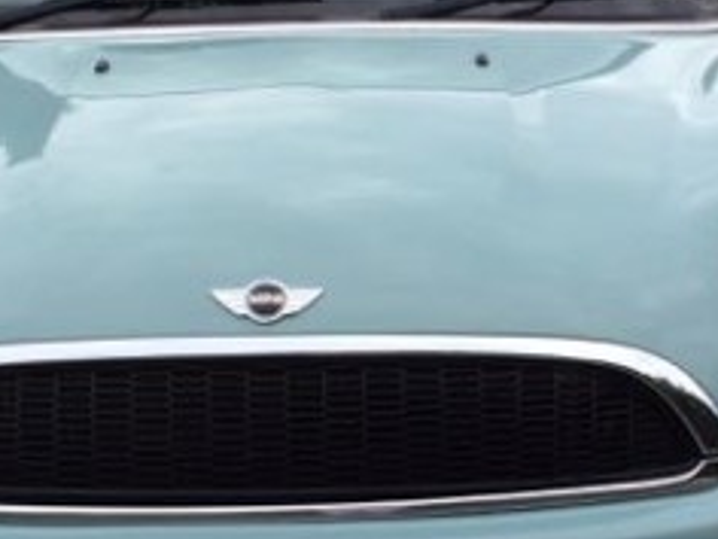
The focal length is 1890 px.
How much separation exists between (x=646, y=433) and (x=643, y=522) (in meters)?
0.11

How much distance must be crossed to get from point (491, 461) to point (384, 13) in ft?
4.05

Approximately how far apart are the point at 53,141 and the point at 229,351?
59 cm

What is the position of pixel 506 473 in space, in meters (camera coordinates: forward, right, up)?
(2.22, 0.17, -0.24)

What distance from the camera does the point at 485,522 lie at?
2.19 metres

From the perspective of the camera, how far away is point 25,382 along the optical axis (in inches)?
88.3

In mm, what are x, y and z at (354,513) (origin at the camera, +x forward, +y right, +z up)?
(2198, -5, -284)

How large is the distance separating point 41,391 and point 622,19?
1.44m

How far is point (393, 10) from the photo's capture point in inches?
129

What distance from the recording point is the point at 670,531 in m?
2.20

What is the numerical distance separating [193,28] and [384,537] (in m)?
1.31

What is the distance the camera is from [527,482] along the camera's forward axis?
2.23m

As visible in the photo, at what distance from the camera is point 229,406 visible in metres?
2.22

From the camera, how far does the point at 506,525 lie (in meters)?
2.19

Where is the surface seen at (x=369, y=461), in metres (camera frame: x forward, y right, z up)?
(2.21, 0.01, -0.23)

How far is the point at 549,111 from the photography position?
8.93 feet

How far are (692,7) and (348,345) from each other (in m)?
1.39

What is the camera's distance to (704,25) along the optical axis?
3.27 meters
